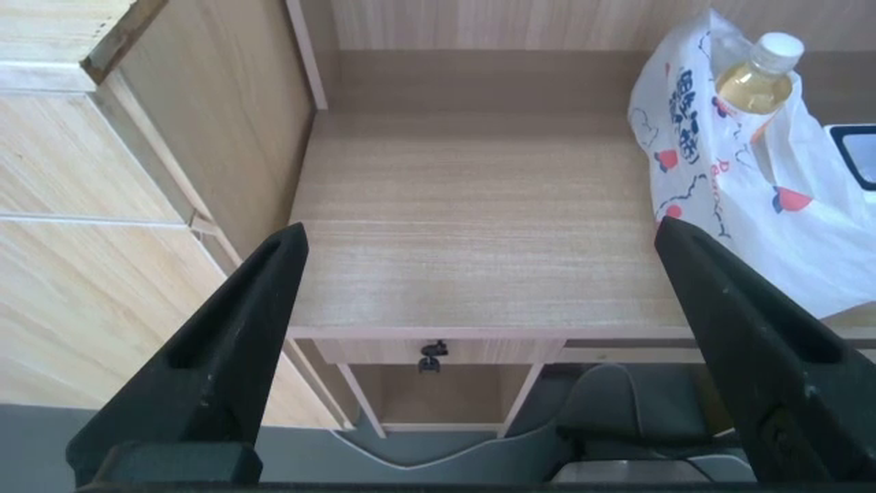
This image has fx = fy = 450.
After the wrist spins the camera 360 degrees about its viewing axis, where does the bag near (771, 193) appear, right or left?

right

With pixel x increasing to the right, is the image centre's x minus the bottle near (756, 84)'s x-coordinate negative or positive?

negative

